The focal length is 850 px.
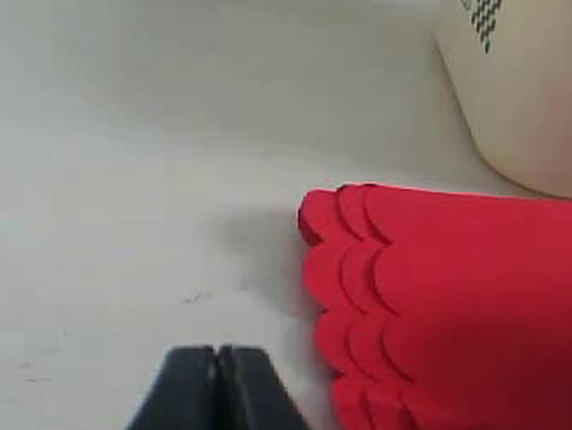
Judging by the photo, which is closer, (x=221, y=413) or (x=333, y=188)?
(x=221, y=413)

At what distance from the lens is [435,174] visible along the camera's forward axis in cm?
48.7

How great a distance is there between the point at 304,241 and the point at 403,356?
9.2 centimetres

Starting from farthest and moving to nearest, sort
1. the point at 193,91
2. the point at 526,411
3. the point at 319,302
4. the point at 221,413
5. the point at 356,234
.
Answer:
the point at 193,91 → the point at 356,234 → the point at 319,302 → the point at 526,411 → the point at 221,413

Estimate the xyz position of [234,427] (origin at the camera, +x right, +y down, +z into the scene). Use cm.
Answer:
(-0.6, 2.3, 9.4)

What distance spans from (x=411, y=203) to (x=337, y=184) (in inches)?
2.33

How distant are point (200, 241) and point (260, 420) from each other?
320 millimetres

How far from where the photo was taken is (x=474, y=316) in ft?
1.225

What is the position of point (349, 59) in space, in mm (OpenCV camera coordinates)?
(43, -107, 589)

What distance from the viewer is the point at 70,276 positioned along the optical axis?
1.243 ft

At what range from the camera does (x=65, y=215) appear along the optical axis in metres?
0.412

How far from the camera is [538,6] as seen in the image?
435 mm

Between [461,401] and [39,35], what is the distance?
0.372 metres

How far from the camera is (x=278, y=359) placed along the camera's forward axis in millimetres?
358

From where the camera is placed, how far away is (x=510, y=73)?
0.465m

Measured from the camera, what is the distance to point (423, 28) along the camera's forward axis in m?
0.642

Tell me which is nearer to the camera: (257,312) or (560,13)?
(257,312)

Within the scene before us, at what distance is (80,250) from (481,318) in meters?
0.182

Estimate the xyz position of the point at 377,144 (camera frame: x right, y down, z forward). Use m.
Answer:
(0.053, -0.041, 0.504)

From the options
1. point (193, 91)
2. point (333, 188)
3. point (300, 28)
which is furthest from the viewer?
point (300, 28)

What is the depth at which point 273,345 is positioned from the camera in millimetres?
364

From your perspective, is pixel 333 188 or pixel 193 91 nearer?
pixel 333 188

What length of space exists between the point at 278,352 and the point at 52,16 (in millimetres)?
334
